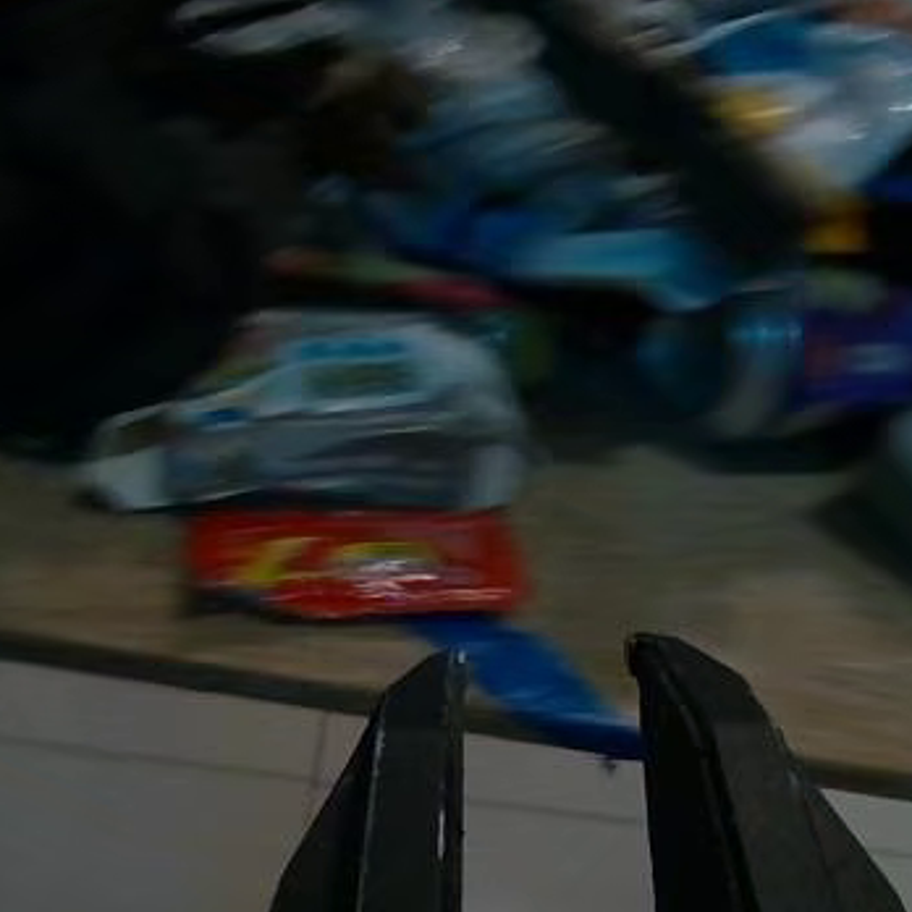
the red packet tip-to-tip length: 7.5 centimetres
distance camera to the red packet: 23.5 centimetres
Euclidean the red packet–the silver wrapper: 4.2 centimetres
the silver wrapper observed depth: 25.2 centimetres
